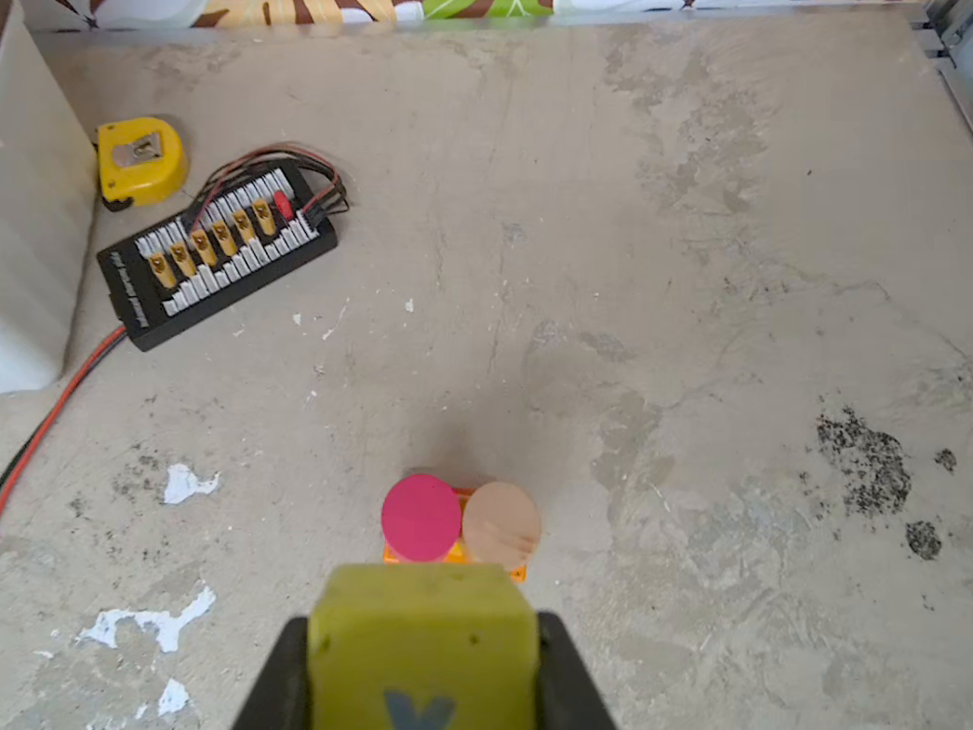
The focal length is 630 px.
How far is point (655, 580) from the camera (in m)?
0.333
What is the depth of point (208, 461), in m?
0.361
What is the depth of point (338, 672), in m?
0.079
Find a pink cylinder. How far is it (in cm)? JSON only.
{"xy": [421, 517], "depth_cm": 23.1}
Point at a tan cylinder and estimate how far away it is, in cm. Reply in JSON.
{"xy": [501, 525], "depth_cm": 23.0}
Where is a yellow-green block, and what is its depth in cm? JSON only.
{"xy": [419, 719], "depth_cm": 7.8}
